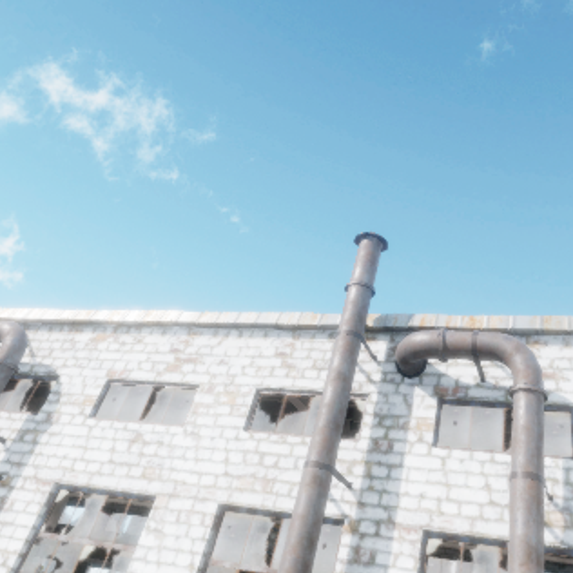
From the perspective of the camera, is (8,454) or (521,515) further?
(8,454)

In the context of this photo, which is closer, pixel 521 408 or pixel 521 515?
pixel 521 515

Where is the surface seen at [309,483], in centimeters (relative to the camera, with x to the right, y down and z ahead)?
(59, 361, 1197)

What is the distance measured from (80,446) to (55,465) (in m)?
0.66

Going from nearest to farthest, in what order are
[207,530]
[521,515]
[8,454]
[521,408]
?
1. [521,515]
2. [521,408]
3. [207,530]
4. [8,454]

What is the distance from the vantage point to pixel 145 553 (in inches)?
557

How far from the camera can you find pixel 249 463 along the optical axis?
14.2m

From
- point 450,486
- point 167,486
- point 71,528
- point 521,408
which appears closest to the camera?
point 521,408

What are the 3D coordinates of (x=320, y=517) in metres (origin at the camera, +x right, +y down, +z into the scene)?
(0.78, 4.15, 11.77)

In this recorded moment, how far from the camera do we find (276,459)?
14.0 meters

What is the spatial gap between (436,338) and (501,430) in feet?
25.4

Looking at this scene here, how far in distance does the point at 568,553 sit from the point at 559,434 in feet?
24.8

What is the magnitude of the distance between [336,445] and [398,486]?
1538mm

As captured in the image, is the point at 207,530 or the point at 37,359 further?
the point at 37,359

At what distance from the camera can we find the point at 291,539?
1160cm

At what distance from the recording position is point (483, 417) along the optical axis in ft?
61.5

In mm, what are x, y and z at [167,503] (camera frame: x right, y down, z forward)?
(-2346, 4549, 14565)

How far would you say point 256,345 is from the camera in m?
15.9

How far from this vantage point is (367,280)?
46.0ft

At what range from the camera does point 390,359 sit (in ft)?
45.9

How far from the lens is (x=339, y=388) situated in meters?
12.8

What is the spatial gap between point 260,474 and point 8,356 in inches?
311

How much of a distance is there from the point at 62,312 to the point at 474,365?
12333 mm
